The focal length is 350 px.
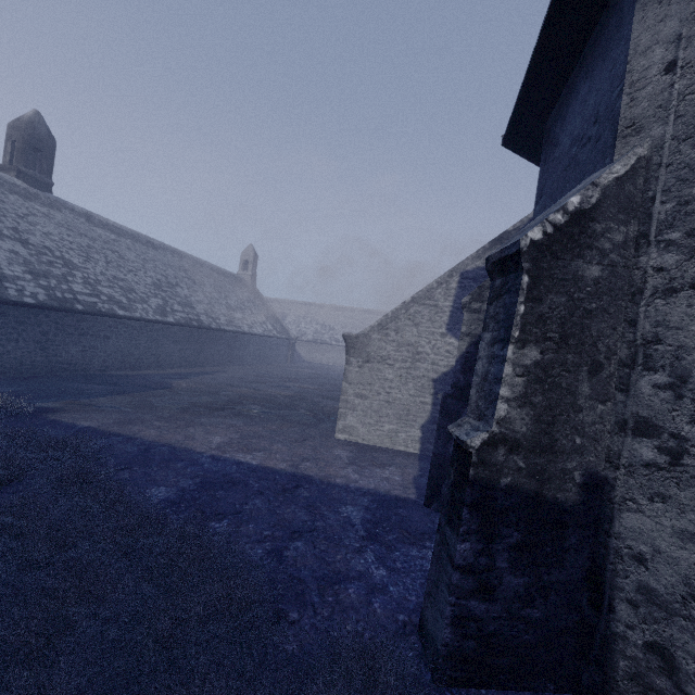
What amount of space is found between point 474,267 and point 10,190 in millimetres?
22386

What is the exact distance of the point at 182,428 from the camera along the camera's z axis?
975cm

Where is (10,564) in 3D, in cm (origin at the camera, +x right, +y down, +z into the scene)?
(-342, 220, 352)

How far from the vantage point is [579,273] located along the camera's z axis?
3172 millimetres

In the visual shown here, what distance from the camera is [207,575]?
338cm

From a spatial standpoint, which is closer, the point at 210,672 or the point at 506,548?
the point at 210,672

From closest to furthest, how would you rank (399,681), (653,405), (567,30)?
(399,681) → (653,405) → (567,30)

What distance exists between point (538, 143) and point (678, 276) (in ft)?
16.7

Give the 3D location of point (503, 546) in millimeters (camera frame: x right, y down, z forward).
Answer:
(1416, 1811, 3158)

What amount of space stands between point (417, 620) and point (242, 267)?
40.9m

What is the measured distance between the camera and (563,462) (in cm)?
320

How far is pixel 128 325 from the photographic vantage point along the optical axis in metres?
18.1

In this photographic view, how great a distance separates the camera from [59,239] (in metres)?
17.7

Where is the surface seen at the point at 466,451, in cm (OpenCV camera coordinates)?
(113, 99, 330)

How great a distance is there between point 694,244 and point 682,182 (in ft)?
1.88

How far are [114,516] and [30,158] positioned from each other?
23220 mm

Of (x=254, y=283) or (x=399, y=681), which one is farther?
(x=254, y=283)

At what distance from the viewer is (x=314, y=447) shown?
9.62m

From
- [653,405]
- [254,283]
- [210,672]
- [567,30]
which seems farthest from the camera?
[254,283]

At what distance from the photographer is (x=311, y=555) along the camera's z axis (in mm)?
4781

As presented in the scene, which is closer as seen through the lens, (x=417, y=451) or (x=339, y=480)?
(x=339, y=480)

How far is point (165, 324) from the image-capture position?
2038 cm

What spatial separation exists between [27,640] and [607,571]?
15.9ft
